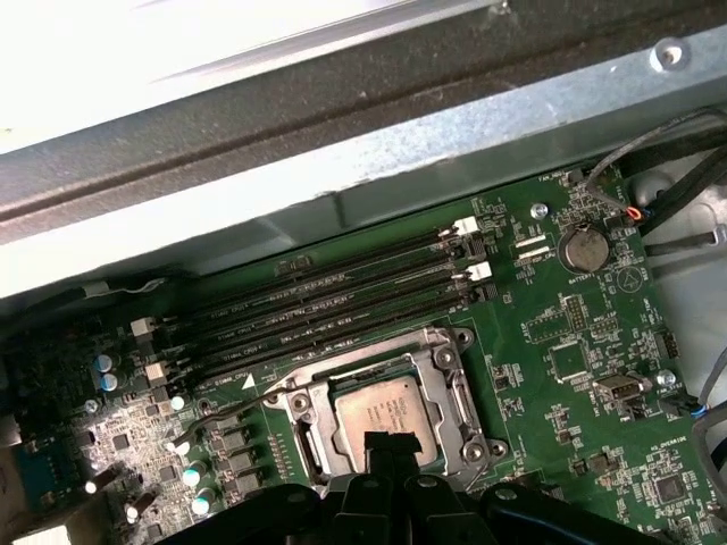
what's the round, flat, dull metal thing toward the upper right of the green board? a coin cell battery
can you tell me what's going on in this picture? a black gripper is reaching over a green circuit board inside a metal case, right by a processor sitting in its socket.
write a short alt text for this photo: a robot gripper hovers over a computer motherboard in a metal chassis.
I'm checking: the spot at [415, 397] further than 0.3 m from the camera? no
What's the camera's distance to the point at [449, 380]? about 0.207 m
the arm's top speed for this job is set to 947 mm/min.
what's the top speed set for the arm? 947 mm/min
